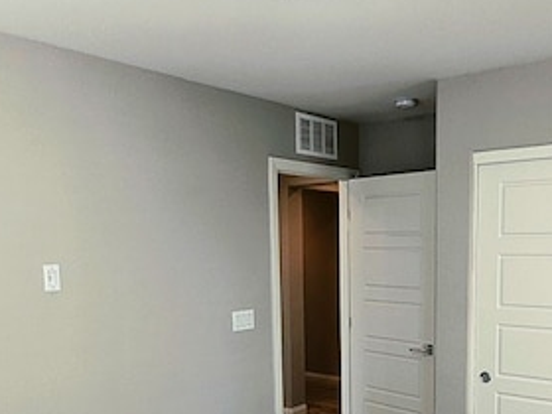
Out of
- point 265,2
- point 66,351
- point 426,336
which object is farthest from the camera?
point 426,336

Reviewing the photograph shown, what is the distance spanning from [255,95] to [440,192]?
4.10 ft

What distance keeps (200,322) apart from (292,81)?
1397mm

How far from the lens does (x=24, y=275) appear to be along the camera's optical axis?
105 inches

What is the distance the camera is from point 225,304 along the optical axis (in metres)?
3.44

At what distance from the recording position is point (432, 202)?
12.3 feet

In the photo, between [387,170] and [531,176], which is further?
[387,170]

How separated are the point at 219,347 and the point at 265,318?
39cm

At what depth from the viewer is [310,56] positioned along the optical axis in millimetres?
2894

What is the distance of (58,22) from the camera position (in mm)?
2591

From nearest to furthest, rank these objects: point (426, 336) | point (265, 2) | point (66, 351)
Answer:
1. point (265, 2)
2. point (66, 351)
3. point (426, 336)

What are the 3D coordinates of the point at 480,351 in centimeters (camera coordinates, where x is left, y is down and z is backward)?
(-109, 77, -299)

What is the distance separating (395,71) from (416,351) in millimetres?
1814

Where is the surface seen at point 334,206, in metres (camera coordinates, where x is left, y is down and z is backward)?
(-0.73, 0.02, -7.16)

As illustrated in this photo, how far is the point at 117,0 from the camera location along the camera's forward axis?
2.36 metres

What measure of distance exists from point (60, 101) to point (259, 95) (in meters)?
1.20

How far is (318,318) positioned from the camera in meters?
6.94

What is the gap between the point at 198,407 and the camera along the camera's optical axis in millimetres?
3250

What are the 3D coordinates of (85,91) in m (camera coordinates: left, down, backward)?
(0.83, -0.49, -2.96)

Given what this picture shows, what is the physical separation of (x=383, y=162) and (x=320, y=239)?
262 centimetres

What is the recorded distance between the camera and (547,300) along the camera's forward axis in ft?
9.11
